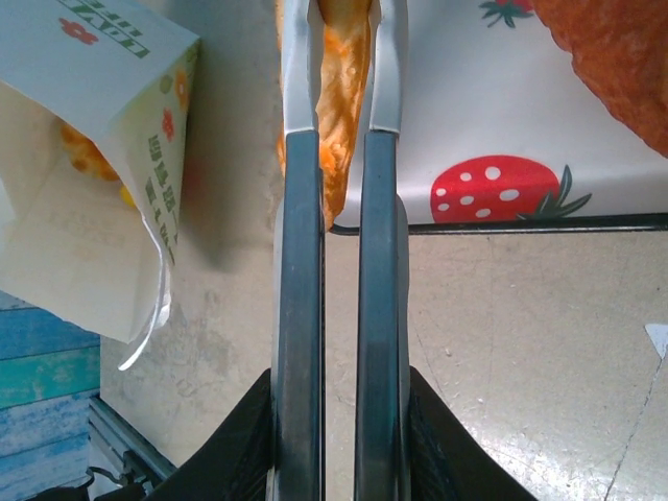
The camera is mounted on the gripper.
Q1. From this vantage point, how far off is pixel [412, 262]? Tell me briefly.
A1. From the lens, pixel [412, 262] is about 248 mm away.

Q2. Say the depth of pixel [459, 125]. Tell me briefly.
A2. In this image, the depth of pixel [459, 125] is roughly 224 mm.

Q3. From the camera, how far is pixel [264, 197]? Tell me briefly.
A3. The estimated depth of pixel [264, 197] from the camera is 358 mm.

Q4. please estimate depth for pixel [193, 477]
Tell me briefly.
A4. Looking through the camera, pixel [193, 477] is about 55 mm away.

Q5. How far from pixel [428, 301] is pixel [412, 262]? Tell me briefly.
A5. Straight-line distance, pixel [412, 262] to pixel [428, 301]: 25 mm.

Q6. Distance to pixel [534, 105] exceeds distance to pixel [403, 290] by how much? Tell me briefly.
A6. Pixel [534, 105] is more remote from the camera than pixel [403, 290] by 113 mm.

